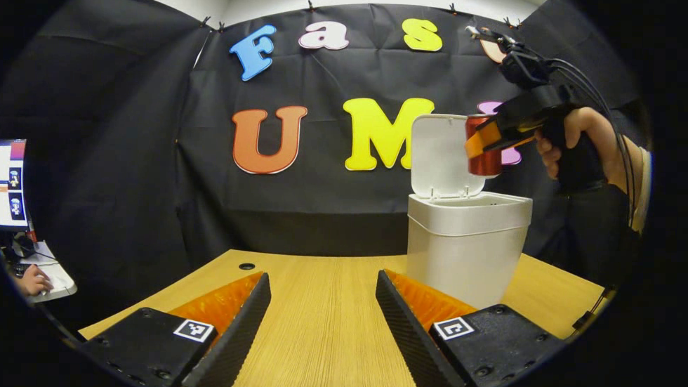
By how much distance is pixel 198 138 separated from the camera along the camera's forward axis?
0.729 meters

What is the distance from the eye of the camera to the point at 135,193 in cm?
56.2

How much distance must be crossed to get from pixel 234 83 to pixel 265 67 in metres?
0.149

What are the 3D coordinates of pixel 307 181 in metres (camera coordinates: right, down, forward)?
(-0.121, -0.045, 0.745)

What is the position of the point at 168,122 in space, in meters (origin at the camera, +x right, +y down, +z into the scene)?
(-0.737, -0.333, 0.687)

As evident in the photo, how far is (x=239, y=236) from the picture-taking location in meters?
0.739

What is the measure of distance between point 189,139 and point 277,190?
458 mm

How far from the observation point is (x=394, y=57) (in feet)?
2.429

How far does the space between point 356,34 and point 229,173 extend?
2.760 feet

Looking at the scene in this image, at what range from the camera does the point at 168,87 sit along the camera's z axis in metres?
0.646

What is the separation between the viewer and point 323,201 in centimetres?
74.8

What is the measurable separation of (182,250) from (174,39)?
1.141 m

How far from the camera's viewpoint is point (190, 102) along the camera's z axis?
2.372 feet

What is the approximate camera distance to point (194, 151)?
0.728 metres

